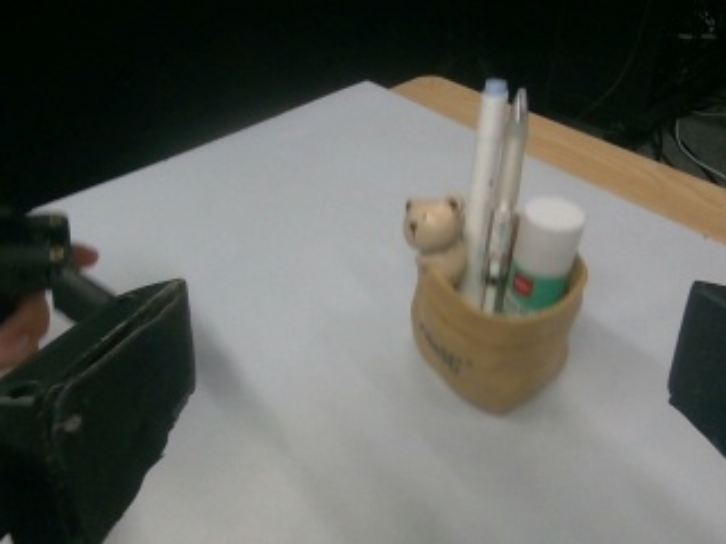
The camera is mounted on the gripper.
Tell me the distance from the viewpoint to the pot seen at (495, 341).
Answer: Around 21.2 cm.
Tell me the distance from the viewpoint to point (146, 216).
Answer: Around 42.5 cm.
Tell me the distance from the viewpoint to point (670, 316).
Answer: Around 28.5 cm.
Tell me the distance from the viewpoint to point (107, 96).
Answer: Around 86.1 cm.
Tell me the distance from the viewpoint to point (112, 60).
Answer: Around 84.6 cm.
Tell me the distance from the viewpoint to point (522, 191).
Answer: Around 39.1 cm.
